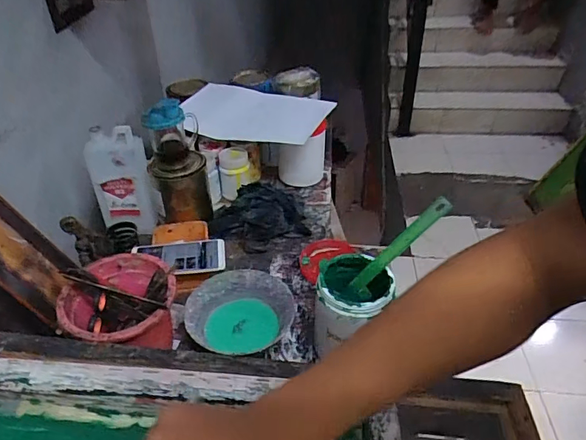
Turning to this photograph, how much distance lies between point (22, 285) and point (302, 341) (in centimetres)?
41.2

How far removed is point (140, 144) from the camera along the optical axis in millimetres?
807

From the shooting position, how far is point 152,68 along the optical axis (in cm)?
119.2

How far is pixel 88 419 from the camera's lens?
0.42m

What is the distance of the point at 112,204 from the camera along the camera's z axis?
0.86 meters

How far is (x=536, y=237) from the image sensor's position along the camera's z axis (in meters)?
0.33

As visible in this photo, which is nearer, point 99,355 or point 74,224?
point 99,355

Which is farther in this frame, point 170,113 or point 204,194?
point 204,194

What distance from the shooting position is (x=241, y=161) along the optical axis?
0.95 metres

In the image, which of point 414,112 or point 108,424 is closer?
point 108,424

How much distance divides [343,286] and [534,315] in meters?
0.32

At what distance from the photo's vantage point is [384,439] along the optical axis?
384 mm

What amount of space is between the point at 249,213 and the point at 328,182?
238 millimetres

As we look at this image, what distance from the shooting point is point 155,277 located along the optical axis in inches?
24.87

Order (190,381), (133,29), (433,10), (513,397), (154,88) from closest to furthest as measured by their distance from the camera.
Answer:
(190,381), (513,397), (133,29), (154,88), (433,10)

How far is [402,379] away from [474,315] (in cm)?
6.8

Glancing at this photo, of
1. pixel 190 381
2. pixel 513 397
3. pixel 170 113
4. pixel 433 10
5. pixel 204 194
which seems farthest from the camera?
pixel 433 10

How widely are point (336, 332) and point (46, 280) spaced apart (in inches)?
16.73

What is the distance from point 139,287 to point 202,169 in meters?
0.27

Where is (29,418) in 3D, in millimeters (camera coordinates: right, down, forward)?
(-253, 190, 420)

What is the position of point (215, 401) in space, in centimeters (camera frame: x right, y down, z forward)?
(-7.0, 16.4, 40.9)

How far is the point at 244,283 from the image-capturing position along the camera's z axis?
0.72 m

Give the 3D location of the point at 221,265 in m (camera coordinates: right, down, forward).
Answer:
(-0.119, 0.076, 0.747)
